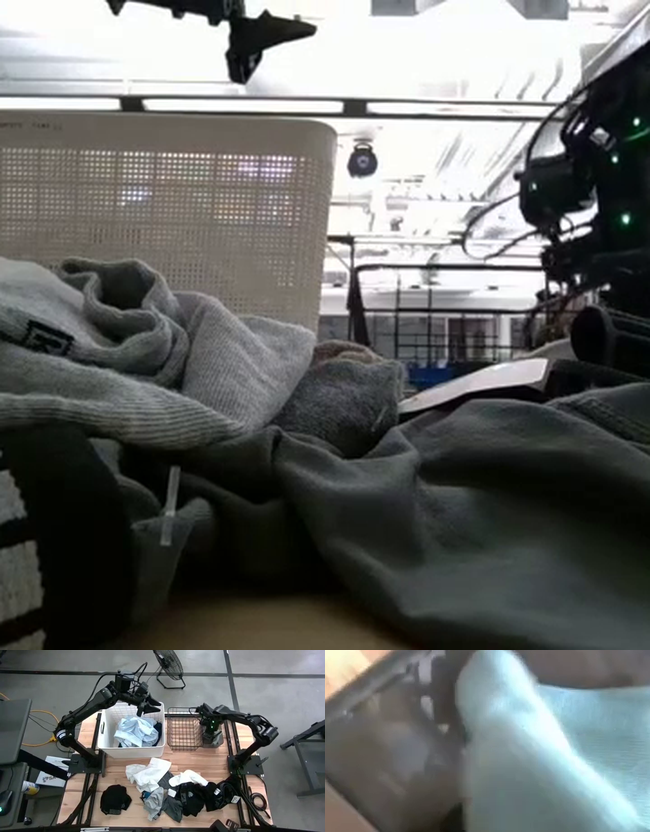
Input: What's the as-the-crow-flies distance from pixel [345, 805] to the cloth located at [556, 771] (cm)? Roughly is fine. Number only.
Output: 13
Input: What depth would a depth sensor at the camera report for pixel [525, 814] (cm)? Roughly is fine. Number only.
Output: 9
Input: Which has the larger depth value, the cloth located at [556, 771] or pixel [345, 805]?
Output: pixel [345, 805]
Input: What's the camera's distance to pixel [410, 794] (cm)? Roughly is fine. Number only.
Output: 17
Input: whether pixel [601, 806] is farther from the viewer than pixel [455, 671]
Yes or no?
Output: no
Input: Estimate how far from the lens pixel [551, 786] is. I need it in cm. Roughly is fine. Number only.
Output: 9
